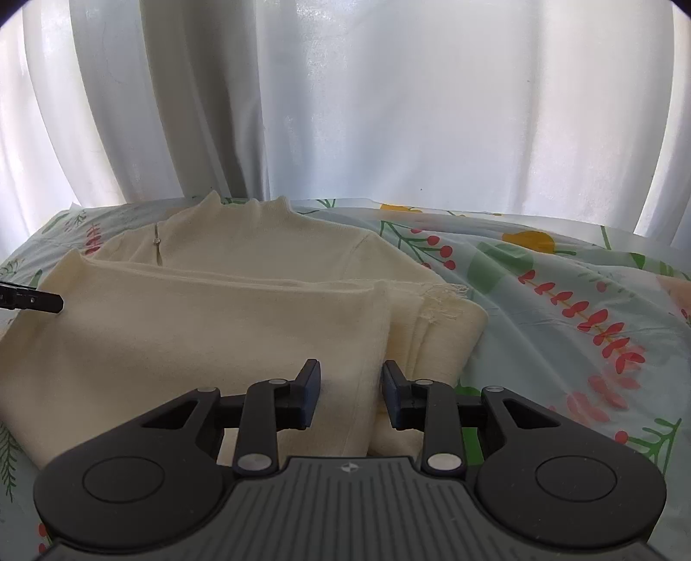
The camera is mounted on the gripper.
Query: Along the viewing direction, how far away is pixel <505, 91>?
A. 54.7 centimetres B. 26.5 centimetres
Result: B.
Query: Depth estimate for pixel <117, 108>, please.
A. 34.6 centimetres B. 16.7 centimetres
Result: A.
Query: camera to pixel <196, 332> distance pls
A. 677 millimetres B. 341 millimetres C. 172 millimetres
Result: C.
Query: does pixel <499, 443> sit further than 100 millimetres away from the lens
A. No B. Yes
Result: A.
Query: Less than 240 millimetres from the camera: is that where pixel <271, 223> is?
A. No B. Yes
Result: A.
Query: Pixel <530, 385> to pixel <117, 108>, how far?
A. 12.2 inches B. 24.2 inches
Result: B.
